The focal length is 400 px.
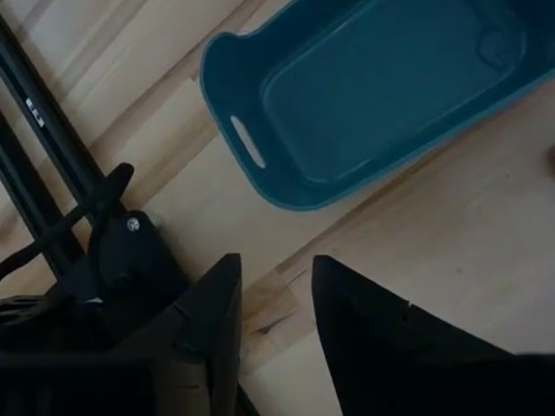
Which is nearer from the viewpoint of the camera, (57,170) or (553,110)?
(553,110)

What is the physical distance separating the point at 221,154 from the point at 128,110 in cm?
8.4

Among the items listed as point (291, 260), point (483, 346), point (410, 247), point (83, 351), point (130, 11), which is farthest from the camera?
point (130, 11)

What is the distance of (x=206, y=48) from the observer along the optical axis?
19.9 centimetres

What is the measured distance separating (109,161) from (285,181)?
151 mm

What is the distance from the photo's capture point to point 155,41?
278 millimetres

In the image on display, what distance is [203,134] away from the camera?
270 millimetres

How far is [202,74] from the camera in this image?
0.20 meters

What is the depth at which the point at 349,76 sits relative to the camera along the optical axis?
234 millimetres

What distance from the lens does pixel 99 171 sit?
0.969 feet

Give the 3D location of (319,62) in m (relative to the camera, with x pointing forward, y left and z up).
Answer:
(0.238, -0.024, 0.086)

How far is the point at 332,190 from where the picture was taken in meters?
0.23

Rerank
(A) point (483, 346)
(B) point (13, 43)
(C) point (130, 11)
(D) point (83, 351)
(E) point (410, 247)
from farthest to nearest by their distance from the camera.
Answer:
(B) point (13, 43) → (C) point (130, 11) → (E) point (410, 247) → (D) point (83, 351) → (A) point (483, 346)

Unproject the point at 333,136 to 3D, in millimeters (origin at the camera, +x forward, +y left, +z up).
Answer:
(238, -32, 42)

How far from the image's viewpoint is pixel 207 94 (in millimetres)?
199

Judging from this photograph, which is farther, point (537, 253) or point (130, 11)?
point (130, 11)

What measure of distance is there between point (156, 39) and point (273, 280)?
18.7 centimetres

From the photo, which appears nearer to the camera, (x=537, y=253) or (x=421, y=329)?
(x=421, y=329)

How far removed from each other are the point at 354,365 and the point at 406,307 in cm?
1.6

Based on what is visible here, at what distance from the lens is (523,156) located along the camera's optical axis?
0.703ft

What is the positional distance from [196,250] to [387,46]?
0.570 ft

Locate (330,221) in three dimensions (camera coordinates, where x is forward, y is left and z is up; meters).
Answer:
(0.246, -0.031, -0.008)

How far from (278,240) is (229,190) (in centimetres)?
4.7
